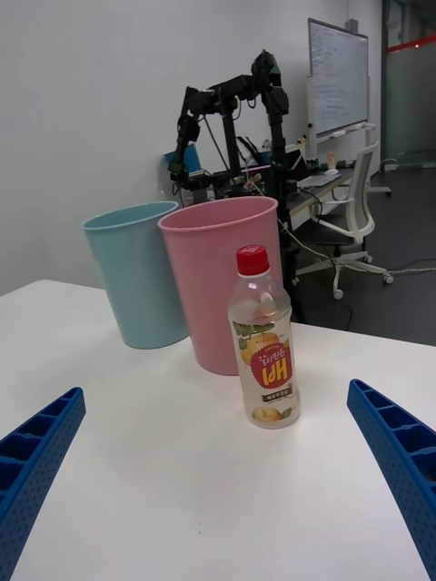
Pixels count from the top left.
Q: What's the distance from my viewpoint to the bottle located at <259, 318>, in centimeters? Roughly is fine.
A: Around 35 cm.
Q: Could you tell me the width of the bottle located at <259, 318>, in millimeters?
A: The bottle located at <259, 318>: about 60 mm.
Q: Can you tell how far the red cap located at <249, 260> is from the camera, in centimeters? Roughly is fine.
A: Around 34 cm.
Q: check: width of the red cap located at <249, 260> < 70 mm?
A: yes
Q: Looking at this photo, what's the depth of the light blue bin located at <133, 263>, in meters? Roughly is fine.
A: 0.55 m from the camera.
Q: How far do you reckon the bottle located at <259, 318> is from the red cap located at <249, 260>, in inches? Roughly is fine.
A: Looks like 2 in.
